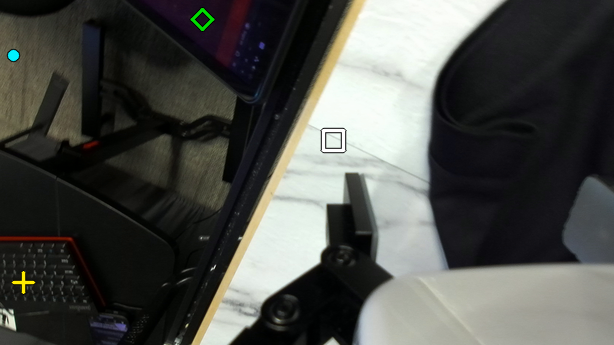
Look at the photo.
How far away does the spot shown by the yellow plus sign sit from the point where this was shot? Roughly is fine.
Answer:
23 inches
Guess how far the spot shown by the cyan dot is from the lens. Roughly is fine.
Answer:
46 inches
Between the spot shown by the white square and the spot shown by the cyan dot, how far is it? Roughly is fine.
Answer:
53 inches
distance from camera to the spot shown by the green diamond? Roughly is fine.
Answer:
9 inches
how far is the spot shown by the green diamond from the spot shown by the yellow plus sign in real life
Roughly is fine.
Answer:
23 inches
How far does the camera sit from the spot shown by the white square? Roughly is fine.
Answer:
9 inches
